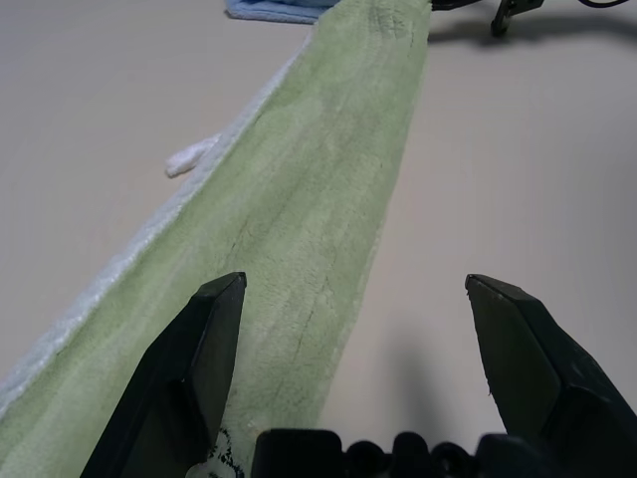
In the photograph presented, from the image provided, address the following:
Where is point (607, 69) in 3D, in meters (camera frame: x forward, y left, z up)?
(0.326, -0.241, 0.146)

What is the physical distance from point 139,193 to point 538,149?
25.5 cm

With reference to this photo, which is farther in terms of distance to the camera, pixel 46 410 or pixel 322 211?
pixel 322 211

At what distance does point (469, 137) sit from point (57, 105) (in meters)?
0.313

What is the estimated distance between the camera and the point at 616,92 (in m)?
0.301

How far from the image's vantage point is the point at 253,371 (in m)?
0.149

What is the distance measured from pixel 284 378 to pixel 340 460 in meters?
0.091

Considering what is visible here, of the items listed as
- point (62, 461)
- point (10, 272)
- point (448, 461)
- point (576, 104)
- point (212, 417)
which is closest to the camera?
point (448, 461)

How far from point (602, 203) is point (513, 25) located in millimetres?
257

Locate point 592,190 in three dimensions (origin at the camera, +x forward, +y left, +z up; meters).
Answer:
(0.229, -0.161, 0.031)

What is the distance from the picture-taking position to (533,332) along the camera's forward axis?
8.5cm

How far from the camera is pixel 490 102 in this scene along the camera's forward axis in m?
0.295

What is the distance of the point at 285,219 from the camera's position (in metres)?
0.199

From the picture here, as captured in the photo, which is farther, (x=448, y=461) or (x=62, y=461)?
(x=62, y=461)

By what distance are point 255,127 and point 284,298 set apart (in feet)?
0.428

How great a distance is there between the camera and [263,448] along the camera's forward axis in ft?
0.207

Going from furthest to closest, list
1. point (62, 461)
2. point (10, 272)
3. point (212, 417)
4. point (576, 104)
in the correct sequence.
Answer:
point (576, 104) > point (10, 272) > point (62, 461) > point (212, 417)

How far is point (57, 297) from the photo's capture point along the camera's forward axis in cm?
18.7

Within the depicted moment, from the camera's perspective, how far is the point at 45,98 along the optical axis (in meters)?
0.313

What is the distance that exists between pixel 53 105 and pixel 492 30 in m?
0.394

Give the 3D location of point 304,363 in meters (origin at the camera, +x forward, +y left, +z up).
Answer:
(0.155, 0.006, -0.048)

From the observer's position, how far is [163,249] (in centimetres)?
19.0

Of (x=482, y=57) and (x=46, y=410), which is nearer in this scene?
(x=46, y=410)
